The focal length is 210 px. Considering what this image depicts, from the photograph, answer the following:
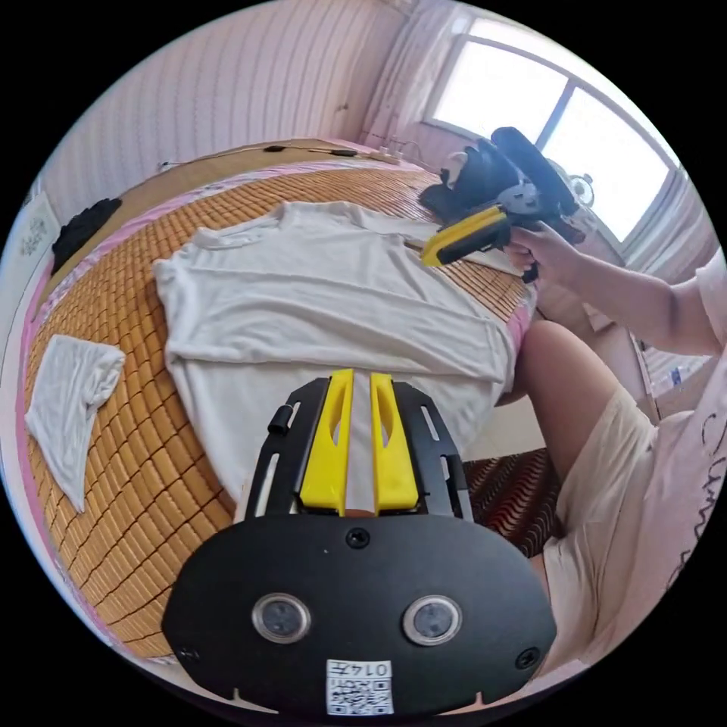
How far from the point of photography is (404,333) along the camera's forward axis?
32.1cm

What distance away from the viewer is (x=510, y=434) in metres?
0.984

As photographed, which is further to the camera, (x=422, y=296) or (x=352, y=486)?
(x=422, y=296)

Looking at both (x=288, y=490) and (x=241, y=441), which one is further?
(x=241, y=441)

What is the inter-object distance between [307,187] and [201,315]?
60.3 centimetres

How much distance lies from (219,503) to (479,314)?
0.514m

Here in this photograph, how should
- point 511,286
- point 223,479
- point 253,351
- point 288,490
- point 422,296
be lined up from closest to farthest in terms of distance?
1. point 288,490
2. point 223,479
3. point 253,351
4. point 422,296
5. point 511,286

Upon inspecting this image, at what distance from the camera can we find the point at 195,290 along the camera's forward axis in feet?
0.878

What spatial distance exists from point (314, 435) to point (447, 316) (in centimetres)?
34.7

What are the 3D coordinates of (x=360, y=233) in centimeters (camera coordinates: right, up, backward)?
(-1.9, 31.8, -44.0)

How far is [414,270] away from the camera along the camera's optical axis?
40.3 cm

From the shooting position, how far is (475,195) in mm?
529

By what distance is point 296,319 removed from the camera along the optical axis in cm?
28.9

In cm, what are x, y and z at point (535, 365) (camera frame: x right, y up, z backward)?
(40.8, 0.9, -42.6)

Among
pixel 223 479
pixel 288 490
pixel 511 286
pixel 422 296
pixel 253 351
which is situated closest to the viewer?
pixel 288 490

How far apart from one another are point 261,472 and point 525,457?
0.629 metres

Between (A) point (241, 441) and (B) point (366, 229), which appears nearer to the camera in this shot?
(A) point (241, 441)

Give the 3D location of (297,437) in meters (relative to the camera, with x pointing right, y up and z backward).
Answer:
(-0.028, -0.027, -0.078)

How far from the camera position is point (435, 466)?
0.070 meters

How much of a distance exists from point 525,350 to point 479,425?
11.77 inches

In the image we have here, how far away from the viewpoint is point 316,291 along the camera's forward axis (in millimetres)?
323

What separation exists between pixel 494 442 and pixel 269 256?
1.187m

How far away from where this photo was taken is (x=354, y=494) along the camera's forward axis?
210 millimetres
